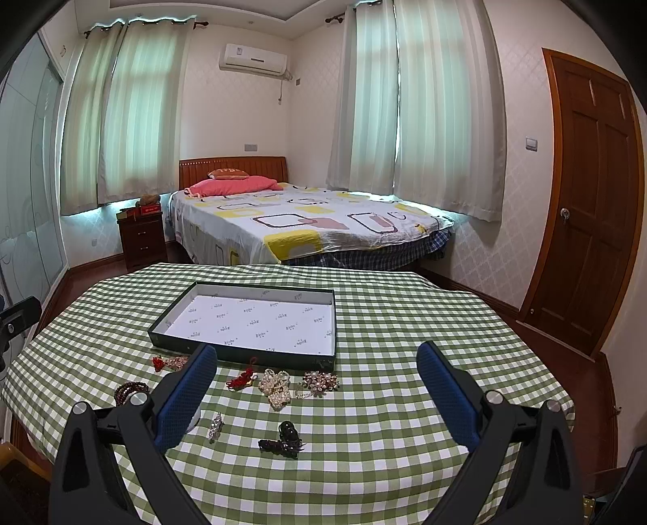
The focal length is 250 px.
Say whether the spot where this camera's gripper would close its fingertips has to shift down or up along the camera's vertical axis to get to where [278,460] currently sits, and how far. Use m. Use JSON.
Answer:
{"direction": "down", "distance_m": 0.170}

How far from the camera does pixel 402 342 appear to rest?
0.434 m

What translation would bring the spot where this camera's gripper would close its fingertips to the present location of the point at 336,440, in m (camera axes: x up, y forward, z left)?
(-0.162, 0.124, -0.025)

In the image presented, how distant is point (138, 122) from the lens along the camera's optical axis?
1.616 meters

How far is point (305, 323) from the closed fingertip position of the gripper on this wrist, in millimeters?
354

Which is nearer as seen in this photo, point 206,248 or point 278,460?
point 278,460

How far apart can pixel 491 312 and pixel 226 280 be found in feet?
2.358

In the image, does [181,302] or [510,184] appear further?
[510,184]

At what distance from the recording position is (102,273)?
68.39 inches

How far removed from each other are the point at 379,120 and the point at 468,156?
831mm

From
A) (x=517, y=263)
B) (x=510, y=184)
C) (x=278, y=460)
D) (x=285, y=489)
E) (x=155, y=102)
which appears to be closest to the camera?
(x=285, y=489)

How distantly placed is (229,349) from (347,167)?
2159 mm

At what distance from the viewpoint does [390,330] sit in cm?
46.9

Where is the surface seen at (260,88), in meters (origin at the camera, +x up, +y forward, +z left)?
(2.357, 2.368, 0.686)

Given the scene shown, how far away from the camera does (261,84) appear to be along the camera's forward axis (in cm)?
235.3

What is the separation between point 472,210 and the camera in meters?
1.409

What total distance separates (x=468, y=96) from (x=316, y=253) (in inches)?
63.09

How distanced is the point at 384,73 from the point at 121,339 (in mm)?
2382

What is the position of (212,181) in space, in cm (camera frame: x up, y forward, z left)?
(93.7, 214.9, 100.9)

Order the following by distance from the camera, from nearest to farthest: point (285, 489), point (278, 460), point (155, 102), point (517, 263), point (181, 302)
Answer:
point (285, 489) → point (278, 460) → point (181, 302) → point (517, 263) → point (155, 102)

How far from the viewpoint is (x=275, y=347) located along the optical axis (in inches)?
16.09

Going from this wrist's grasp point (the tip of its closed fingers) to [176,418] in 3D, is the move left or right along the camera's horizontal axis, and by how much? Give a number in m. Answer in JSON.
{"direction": "left", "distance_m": 0.052}

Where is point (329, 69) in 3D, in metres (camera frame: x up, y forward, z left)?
(2.297, 2.012, -0.160)

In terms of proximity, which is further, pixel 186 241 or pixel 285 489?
pixel 186 241

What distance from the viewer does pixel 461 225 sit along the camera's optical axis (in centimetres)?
155.5

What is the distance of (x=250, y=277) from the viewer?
0.662m

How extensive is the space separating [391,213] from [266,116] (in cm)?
226.8
